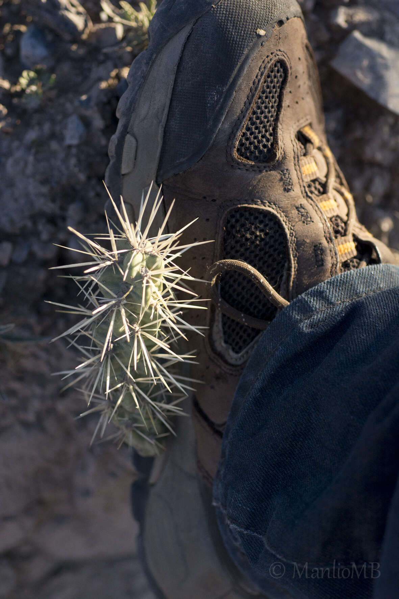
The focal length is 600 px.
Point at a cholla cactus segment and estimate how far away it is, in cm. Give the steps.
Pixel: (133, 330)
Edges: (139, 452), (150, 190)
Size in the image = sqrt((150 - 139)^2 + (452 - 190)^2) = 262 px
True size ≈ 10.6 cm
Distance from the camera = focal length * true size / size in the image = 600 * 10.6 / 262 = 24.3 cm
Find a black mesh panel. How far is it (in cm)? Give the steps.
Pixel: (259, 254)
Edges: (240, 352), (258, 210)
Size in the image = sqrt((258 - 240)^2 + (352 - 210)^2) = 143 px
True size ≈ 6.4 cm
Distance from the camera = focal length * true size / size in the image = 600 * 6.4 / 143 = 26.9 cm
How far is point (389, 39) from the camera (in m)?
0.351
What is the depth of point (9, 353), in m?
0.336
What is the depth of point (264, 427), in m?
0.230
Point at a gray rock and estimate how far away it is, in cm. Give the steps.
Pixel: (35, 48)
Edges: (29, 26), (40, 64)
Size in the image = sqrt((40 - 29)^2 + (64 - 26)^2) = 40 px
True size ≈ 2.0 cm
Distance from the camera = focal length * true size / size in the image = 600 * 2.0 / 40 = 30.0 cm
